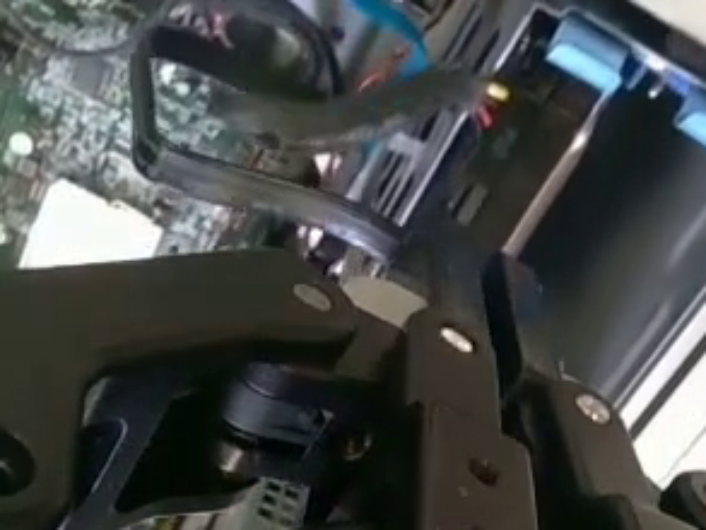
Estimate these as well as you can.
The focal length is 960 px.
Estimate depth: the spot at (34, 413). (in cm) 7.8
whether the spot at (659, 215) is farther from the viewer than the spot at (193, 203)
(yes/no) no
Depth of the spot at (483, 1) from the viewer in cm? 23.5
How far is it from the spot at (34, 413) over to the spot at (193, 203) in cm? 30.3
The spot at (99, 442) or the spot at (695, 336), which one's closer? spot at (99, 442)
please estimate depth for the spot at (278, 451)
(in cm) 11.2
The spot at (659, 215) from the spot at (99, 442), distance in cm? 20.5
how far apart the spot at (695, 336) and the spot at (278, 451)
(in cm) 13.8
